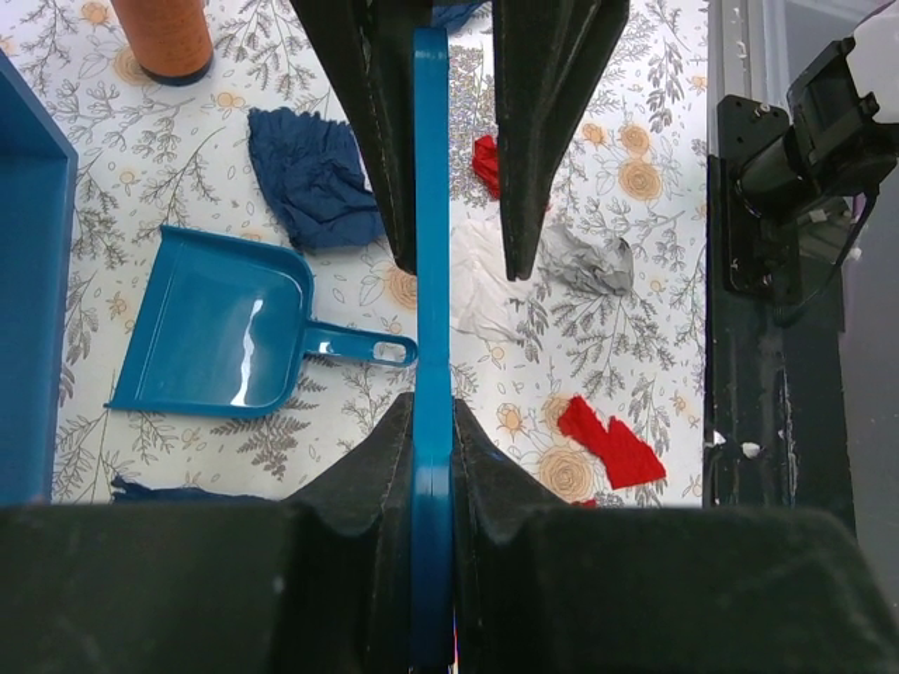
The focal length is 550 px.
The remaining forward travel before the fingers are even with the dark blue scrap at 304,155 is two hundred eighty-six millimetres.
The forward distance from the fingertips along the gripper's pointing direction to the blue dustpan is one hundred fifty-seven millimetres.
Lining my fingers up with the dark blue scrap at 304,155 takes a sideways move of one hundred millimetres to the left.
